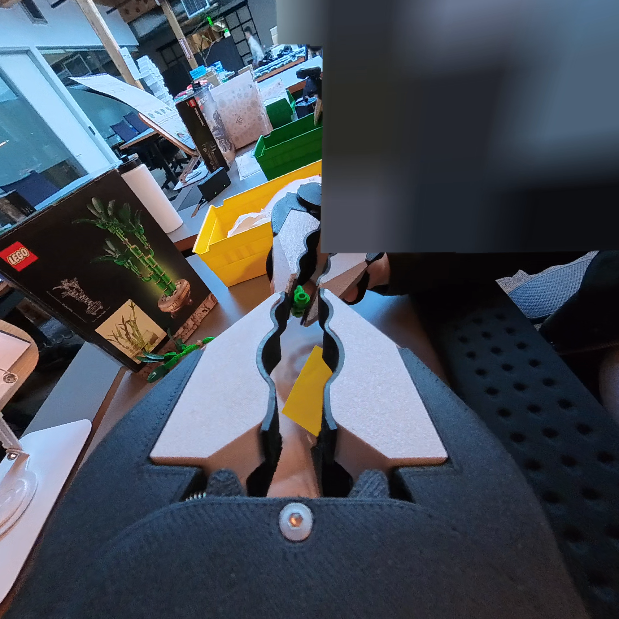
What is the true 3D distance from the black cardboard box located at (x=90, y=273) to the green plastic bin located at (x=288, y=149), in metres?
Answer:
0.604 m
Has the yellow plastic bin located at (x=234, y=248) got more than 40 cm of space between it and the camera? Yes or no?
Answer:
yes
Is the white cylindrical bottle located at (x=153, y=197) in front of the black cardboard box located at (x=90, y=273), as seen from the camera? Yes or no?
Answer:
no
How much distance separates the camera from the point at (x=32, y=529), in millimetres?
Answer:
342 mm
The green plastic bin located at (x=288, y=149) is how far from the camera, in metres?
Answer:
0.795 m
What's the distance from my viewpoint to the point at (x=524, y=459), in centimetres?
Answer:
22.6 cm
